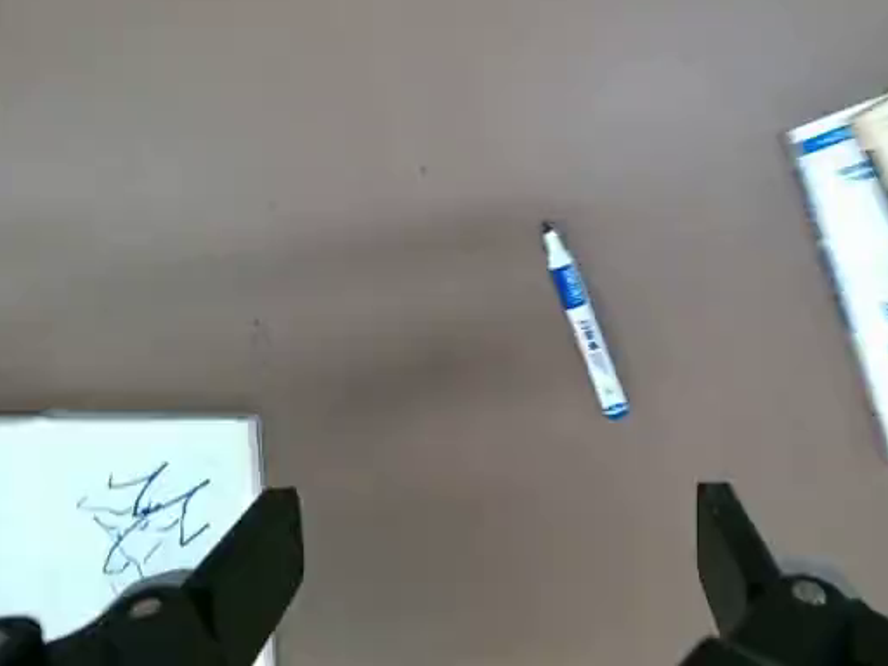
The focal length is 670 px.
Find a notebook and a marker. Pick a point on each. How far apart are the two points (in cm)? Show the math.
Notebook: pixel (101, 502), depth: about 46.5 cm
Marker: pixel (561, 262), depth: about 42.6 cm
Difference in the image plane: about 36.1 cm
Depth difference = 46.5 - 42.6 = 3.9 cm
Distance = sqrt(difference in the image plane^2 + depth difference^2) = sqrt(36.1^2 + 3.9^2) = 36.3 cm
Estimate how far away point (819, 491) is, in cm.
44.9
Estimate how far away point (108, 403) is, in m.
0.466
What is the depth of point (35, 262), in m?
0.456
